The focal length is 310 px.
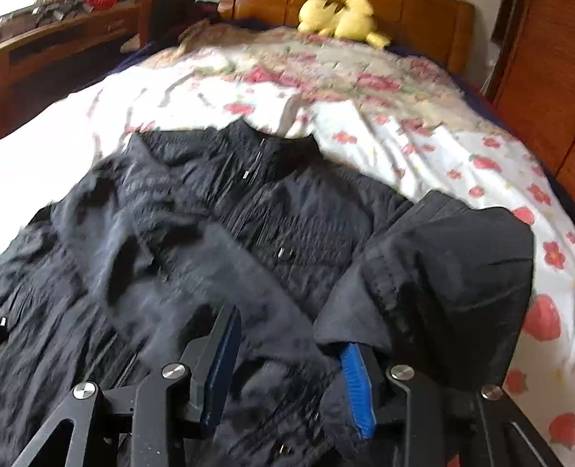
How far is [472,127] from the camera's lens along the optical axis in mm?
657

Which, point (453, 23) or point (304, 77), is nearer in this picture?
point (304, 77)

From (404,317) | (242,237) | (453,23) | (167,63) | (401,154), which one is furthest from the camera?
(453,23)

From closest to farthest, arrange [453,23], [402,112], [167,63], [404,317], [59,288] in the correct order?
[404,317] → [59,288] → [402,112] → [167,63] → [453,23]

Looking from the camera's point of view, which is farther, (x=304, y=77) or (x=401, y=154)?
(x=304, y=77)

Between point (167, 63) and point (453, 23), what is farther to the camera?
point (453, 23)

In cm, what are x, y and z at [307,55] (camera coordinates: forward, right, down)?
(109.4, 8.0, -72.4)

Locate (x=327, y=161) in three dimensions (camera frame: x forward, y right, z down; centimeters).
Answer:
(47.7, 6.3, -11.5)

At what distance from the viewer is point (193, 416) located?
60 millimetres

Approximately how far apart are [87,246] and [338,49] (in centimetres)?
126.7

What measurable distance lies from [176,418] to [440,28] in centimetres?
181.2

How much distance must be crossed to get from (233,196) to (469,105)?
1081mm

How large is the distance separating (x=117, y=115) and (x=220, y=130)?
29.0cm

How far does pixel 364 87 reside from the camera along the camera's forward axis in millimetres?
895

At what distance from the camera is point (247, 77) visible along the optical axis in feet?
2.67

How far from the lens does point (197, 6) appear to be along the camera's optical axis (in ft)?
3.85

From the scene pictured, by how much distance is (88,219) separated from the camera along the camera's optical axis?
327 millimetres

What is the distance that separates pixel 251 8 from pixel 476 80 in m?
1.33

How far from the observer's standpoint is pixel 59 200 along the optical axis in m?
0.36

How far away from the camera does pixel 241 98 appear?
0.69 m

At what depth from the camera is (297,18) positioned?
4.321ft

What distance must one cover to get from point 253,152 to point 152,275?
10.53 inches

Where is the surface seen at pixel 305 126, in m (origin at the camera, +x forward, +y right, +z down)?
(0.613, 0.038, -0.224)
